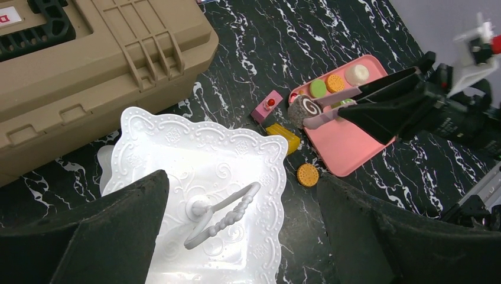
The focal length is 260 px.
Is the pink cake on the right-hand or left-hand side of the top plate at (177, 160) in this picture?
right

To reach where the top plate at (177, 160) sits, must the pink cake move closer to the camera or farther from the camera?
closer

In the picture, does the path from the pink cake to the top plate at (177, 160) go down or up?
down

